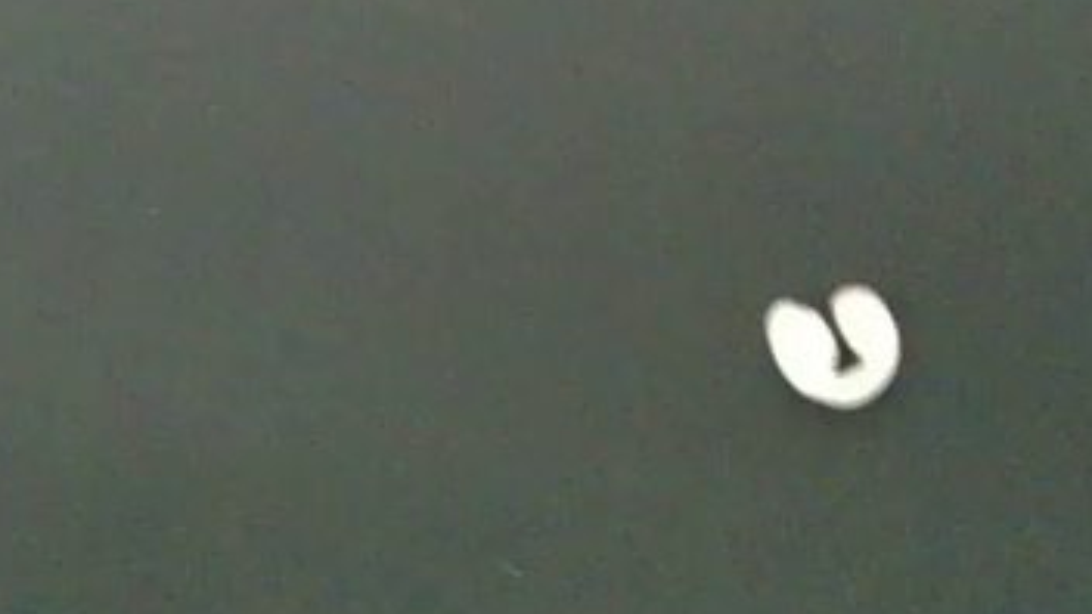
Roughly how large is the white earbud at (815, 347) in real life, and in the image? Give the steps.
Real size ≈ 2.9 cm
Edges: (770, 347), (898, 347)
Size in pixels = 898 − 770 = 128 px
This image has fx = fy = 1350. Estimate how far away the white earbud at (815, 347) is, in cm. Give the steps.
Distance from the camera = focal length × real size ÷ size in pixels = 1350 × 2.9 ÷ 128 = 30.6 cm
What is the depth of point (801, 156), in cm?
34.5
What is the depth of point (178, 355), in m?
0.380
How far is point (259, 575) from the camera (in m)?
0.338
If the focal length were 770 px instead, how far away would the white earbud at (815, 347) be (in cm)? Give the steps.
Distance from the camera = focal length × real size ÷ size in pixels = 770 × 2.9 ÷ 128 = 17.4 cm
